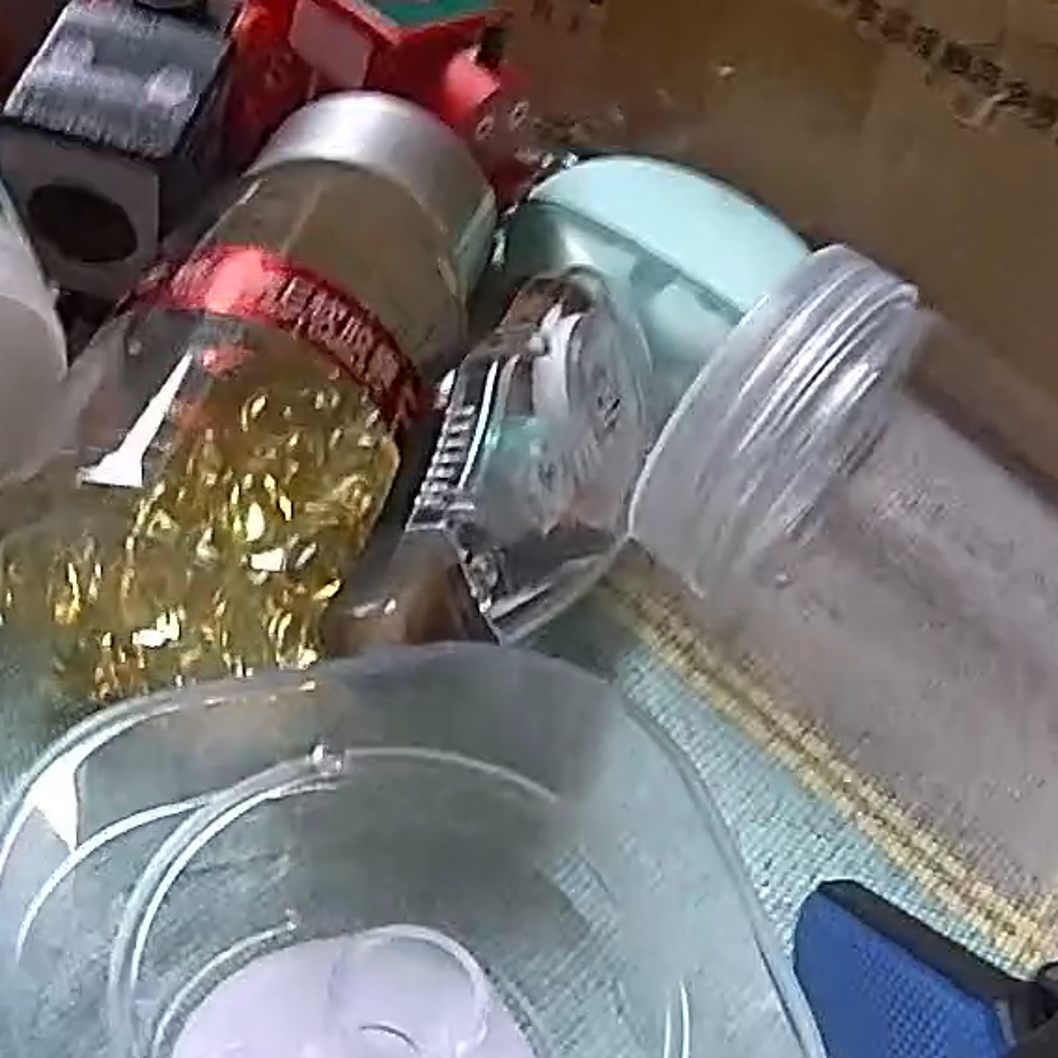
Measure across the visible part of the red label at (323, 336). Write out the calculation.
Actual span ≈ 3.5 cm
Endpoints: (176, 264), (429, 388)
Apparent span = √((429 − 176)² + (388 − 264)²) = 282 px
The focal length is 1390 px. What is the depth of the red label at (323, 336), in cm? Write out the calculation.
Distance from the camera = focal length × actual span ÷ apparent span = 1390 × 3.5 ÷ 282 = 17.3 cm
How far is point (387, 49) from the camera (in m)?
0.20
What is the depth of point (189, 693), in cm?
15.5
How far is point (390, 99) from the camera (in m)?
0.20
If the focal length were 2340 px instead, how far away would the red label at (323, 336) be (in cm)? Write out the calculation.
Distance from the camera = focal length × actual span ÷ apparent span = 2340 × 3.5 ÷ 282 = 29.0 cm
